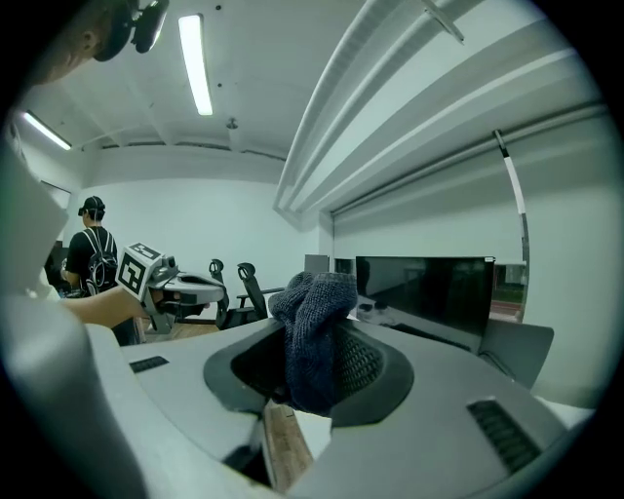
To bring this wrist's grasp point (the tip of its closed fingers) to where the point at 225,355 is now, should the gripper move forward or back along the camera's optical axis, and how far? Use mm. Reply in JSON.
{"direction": "back", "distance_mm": 56}

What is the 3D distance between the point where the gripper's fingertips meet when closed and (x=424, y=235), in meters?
1.012

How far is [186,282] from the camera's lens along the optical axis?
0.743 ft

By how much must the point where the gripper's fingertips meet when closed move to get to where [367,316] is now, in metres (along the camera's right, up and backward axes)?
(0.298, -0.309, -0.589)

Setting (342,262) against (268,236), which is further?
(268,236)

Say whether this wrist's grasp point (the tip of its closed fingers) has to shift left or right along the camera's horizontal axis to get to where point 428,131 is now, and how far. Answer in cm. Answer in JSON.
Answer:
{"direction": "right", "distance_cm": 62.1}

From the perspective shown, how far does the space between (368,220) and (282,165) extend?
223.1cm

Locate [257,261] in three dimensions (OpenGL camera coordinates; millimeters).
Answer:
(-868, -249, -2330)

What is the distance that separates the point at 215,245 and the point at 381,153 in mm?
2436

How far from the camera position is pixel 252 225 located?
7.740 ft

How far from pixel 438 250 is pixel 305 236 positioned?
6.149ft

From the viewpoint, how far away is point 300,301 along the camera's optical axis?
91 mm

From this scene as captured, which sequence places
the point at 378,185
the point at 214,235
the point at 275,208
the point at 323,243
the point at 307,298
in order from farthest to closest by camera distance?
1. the point at 275,208
2. the point at 214,235
3. the point at 323,243
4. the point at 378,185
5. the point at 307,298

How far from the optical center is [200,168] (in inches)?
82.71

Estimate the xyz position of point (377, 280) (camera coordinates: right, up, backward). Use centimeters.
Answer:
(31.3, -15.8, -64.7)

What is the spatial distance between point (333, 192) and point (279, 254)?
4.697ft

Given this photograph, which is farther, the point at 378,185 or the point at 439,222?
the point at 378,185

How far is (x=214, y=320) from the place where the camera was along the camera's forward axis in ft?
6.411

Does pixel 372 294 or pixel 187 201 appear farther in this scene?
pixel 187 201

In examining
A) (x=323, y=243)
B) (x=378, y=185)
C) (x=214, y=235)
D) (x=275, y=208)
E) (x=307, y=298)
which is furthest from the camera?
(x=275, y=208)

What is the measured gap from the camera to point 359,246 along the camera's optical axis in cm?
143.0

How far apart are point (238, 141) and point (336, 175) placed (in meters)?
1.999

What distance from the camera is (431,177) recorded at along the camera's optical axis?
731mm

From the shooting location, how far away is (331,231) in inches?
75.51

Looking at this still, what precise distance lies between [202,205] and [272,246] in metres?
1.385

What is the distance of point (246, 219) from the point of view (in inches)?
91.86

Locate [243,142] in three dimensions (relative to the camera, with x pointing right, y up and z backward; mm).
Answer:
(-1251, 1921, -2259)
